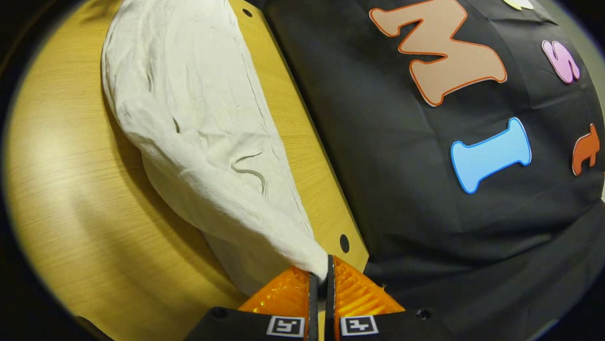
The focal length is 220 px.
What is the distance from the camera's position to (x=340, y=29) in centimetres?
44.2

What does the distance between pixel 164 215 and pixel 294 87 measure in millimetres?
550

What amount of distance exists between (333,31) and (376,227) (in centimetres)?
66.3

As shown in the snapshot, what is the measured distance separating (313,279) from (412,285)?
0.767 m

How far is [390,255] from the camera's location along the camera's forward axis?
609 millimetres

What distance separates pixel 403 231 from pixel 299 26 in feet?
2.514

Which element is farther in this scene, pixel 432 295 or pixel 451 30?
pixel 432 295

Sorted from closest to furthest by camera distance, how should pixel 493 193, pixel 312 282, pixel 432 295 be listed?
pixel 312 282
pixel 493 193
pixel 432 295

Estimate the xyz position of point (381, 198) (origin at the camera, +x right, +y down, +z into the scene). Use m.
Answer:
(0.222, 0.089, 0.560)

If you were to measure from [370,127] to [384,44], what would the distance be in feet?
0.850

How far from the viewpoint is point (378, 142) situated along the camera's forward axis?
523mm

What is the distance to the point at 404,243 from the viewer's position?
1.855ft

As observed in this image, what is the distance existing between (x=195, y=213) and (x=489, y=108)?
0.644 meters

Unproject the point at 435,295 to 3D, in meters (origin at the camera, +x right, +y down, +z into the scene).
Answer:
(0.486, 0.541, 0.544)

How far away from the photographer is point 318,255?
0.114 metres

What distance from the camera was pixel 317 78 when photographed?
1.803 ft

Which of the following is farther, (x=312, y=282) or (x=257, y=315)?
(x=312, y=282)

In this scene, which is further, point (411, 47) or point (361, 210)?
point (361, 210)

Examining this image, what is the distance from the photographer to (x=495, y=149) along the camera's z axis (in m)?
0.388

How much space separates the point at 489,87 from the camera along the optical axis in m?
0.340

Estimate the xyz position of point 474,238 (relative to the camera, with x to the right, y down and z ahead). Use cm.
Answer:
(53.5, 24.9, 46.6)

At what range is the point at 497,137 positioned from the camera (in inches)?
14.83

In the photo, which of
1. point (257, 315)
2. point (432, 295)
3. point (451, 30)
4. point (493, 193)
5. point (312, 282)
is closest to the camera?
point (257, 315)
